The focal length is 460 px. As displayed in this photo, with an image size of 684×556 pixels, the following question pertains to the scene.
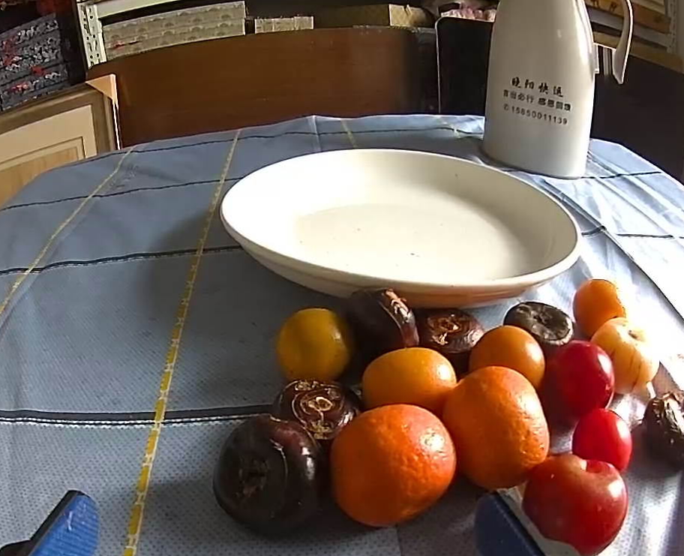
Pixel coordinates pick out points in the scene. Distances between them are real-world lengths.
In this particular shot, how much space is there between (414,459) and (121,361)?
0.176 m

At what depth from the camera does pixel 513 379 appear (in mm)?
162

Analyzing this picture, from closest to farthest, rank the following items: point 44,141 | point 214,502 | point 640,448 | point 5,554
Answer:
point 5,554 → point 214,502 → point 640,448 → point 44,141

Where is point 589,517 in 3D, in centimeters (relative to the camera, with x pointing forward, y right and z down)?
(11.9, 8.3, 7.1)

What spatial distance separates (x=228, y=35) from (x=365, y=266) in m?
1.120

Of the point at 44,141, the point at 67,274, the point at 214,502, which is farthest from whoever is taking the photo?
the point at 44,141

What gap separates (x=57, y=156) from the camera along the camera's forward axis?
3.459ft

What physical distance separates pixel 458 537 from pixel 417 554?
18 millimetres

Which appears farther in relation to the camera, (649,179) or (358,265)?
(649,179)

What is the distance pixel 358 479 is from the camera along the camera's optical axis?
135 millimetres

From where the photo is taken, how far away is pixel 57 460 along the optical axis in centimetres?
17.2

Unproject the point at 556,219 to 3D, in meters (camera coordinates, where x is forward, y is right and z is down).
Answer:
(0.326, 0.164, -0.050)

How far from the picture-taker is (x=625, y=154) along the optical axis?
0.608 meters

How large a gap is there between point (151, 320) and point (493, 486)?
21.3 cm

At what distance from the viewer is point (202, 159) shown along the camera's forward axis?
550mm

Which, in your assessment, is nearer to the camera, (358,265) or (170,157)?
(358,265)

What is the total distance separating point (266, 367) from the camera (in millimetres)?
229

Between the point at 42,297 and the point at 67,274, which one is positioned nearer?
the point at 42,297

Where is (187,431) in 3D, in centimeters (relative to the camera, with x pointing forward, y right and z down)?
(19.1, -6.9, 6.8)

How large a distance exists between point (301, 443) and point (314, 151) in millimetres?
468

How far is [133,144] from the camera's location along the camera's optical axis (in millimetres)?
1144

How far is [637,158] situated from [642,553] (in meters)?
0.644

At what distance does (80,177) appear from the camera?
53.9 centimetres
